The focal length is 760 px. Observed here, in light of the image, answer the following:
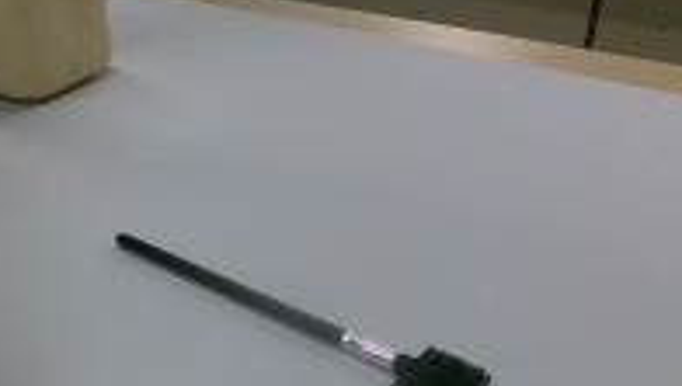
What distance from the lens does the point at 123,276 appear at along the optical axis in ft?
0.949

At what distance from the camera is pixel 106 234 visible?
1.031ft

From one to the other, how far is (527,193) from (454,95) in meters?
0.112

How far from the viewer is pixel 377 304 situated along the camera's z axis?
27.4 cm

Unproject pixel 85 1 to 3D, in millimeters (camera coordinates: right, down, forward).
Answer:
(-151, -112, 441)

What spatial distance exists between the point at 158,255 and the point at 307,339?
77mm

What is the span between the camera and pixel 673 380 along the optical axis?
0.241m

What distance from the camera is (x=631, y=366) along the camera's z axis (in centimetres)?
24.6

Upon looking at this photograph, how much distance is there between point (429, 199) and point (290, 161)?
0.243 ft

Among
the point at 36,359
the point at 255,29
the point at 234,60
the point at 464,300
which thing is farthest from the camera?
the point at 255,29

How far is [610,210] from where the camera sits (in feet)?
1.083

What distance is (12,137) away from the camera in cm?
39.9

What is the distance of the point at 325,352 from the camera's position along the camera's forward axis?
252mm

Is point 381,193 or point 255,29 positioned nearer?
point 381,193

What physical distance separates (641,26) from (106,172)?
133.4 centimetres

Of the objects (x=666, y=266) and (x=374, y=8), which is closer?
(x=666, y=266)

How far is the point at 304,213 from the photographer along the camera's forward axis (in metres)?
0.328

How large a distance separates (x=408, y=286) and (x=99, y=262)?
124mm

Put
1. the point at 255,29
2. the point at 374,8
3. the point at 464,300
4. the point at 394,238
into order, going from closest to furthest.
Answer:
the point at 464,300 → the point at 394,238 → the point at 255,29 → the point at 374,8

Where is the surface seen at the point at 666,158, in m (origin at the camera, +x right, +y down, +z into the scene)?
(0.149, -0.015, 0.369)

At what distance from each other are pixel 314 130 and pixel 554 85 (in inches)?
5.72

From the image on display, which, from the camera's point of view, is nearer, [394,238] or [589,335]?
[589,335]

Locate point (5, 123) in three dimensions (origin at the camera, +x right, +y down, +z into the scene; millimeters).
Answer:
(-191, -40, 417)
